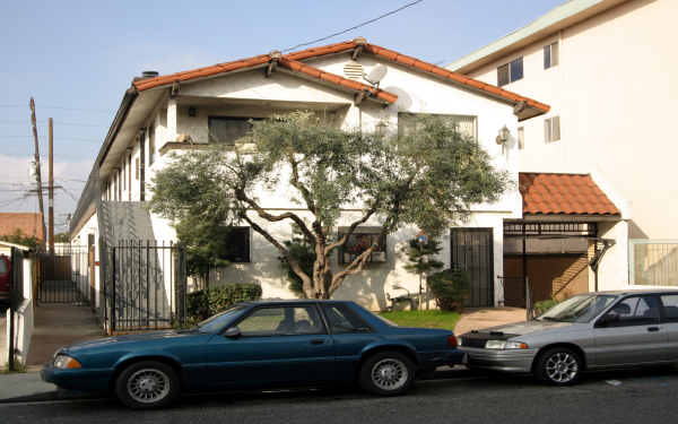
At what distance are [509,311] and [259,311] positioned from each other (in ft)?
34.8

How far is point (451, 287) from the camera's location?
16.8 m

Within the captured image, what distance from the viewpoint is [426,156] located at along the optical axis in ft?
42.1

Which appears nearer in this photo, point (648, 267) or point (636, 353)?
point (636, 353)

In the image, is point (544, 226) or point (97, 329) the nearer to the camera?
point (97, 329)

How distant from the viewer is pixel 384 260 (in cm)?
1745

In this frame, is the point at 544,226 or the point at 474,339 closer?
the point at 474,339

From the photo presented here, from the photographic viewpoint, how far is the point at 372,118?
17578 mm

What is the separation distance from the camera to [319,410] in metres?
7.88

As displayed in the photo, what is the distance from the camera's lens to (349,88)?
1706cm

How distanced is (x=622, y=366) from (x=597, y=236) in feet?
35.3

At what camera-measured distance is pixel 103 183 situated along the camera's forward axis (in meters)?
34.7

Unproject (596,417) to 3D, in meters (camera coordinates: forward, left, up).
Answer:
(7.52, -2.74, -2.19)

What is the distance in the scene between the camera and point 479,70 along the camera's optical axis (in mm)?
30453

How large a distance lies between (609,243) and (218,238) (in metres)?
10.8

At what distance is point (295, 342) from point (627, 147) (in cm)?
1897

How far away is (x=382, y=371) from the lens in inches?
338

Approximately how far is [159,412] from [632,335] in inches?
247

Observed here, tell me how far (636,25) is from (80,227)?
23.2 metres

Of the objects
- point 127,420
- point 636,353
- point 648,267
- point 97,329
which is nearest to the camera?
point 127,420

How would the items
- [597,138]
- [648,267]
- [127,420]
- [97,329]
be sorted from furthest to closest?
[597,138] > [648,267] > [97,329] > [127,420]

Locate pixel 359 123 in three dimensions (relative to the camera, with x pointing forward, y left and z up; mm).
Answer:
(17297, -513, 2163)

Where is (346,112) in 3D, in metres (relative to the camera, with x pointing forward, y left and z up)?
(17.78, -0.19, 2.51)
